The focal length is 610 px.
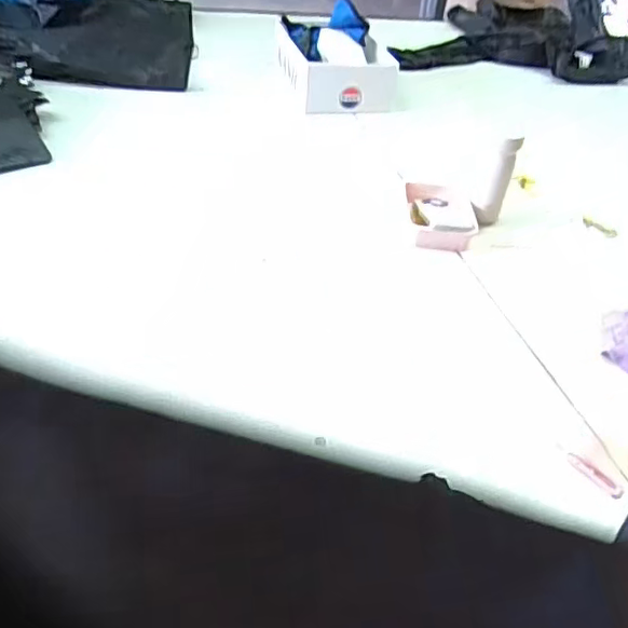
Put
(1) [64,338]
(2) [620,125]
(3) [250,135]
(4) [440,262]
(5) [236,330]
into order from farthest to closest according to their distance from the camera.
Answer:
(2) [620,125], (3) [250,135], (4) [440,262], (5) [236,330], (1) [64,338]

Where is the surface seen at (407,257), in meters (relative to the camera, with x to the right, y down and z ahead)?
(0.161, -0.098, 1.057)

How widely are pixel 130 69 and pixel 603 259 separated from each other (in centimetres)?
115.7

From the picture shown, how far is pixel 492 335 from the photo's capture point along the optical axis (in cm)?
91.4

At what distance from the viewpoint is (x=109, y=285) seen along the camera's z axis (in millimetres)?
952

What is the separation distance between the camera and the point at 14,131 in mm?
1172

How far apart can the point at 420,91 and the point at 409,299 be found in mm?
954

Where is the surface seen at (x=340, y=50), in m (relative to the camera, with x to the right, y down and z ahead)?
(0.066, -0.659, 1.526)

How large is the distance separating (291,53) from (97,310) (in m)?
1.028

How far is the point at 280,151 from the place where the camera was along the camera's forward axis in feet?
4.448

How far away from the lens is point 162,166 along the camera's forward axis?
1237 millimetres

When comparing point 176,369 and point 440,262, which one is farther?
point 440,262

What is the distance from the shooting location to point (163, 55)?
62.74 inches

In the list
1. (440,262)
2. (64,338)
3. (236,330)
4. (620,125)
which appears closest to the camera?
(64,338)

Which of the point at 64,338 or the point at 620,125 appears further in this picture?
the point at 620,125

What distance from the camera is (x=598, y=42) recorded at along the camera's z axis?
188.9 centimetres

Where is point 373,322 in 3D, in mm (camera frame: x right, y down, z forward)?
(95, 13, 969)

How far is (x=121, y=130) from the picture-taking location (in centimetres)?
131.7

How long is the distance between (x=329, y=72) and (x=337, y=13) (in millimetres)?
178

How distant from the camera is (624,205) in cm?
125.0

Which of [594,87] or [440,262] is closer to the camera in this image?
[440,262]

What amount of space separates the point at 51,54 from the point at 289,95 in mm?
560

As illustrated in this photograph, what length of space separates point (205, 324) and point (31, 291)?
10.11 inches
